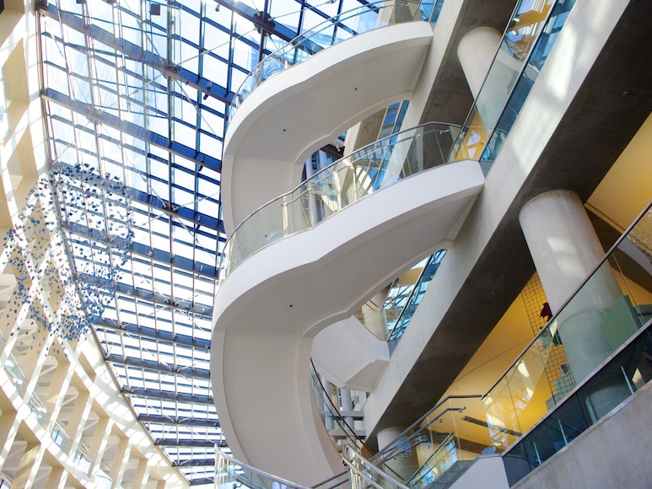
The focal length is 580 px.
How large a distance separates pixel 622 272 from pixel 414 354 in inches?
257

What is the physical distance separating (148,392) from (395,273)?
24.9 m

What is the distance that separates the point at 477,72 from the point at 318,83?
3.52 m

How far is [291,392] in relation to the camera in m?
9.88

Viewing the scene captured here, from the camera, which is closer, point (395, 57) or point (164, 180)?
point (395, 57)

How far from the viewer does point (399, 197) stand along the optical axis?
25.7ft

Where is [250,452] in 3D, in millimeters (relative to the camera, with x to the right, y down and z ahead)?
(-1323, 3616, 10028)

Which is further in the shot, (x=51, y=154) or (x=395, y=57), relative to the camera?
(x=51, y=154)

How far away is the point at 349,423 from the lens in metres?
14.7

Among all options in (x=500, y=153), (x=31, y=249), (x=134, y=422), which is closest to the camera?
(x=500, y=153)

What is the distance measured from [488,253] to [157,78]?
12346 millimetres

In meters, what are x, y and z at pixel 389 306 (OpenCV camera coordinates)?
(1.38, 1.36, 12.77)

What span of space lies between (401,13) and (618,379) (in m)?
9.10

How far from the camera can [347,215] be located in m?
8.02

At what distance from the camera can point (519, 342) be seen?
43.7 feet

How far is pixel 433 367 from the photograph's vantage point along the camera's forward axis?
1068cm

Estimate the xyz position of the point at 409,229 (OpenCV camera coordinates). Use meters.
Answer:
(1.16, -0.21, 8.09)

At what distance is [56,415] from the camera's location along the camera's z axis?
21.6m

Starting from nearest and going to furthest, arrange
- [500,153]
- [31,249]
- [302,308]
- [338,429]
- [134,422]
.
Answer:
[500,153], [302,308], [338,429], [31,249], [134,422]

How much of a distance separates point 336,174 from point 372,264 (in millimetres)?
1416

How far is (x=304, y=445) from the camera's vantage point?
10.0 meters

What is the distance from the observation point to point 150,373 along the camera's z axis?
30.6 m
